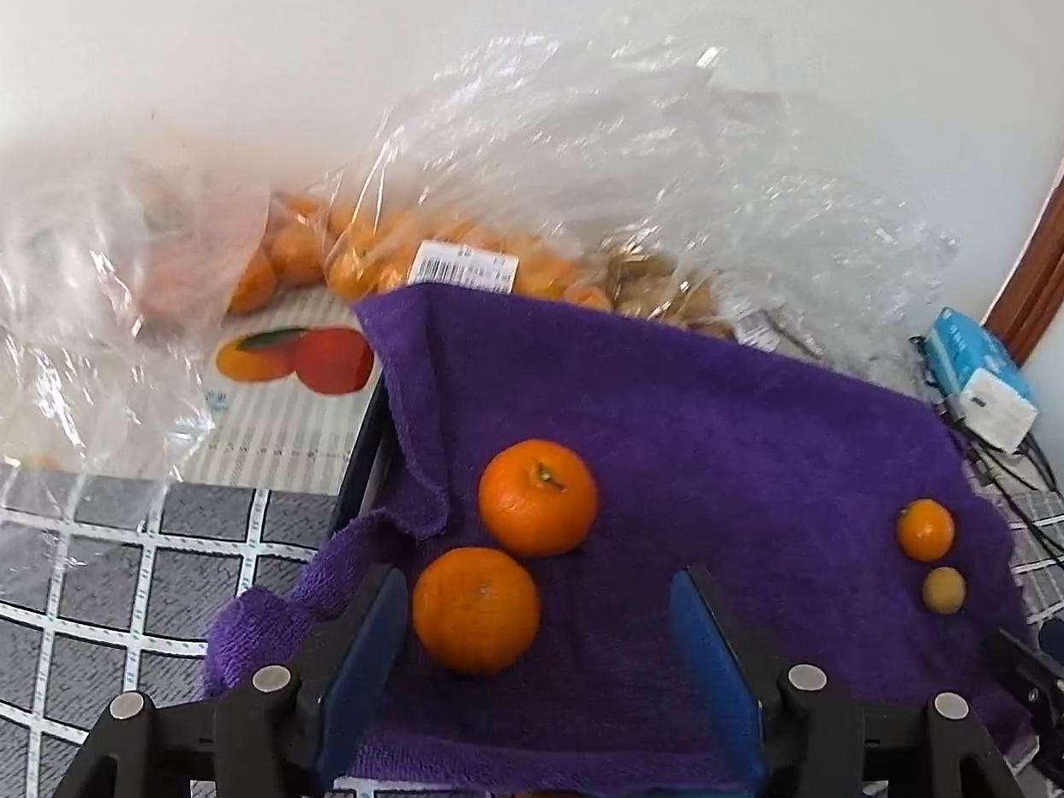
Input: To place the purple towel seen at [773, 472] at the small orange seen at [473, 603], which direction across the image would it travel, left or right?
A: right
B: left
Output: B
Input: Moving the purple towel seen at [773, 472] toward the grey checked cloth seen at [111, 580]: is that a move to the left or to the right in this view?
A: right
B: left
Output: B
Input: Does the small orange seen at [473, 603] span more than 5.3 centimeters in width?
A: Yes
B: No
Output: B
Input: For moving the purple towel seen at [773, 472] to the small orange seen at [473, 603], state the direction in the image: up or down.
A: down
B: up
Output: A
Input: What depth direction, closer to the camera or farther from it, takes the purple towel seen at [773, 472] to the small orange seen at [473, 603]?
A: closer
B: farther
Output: A
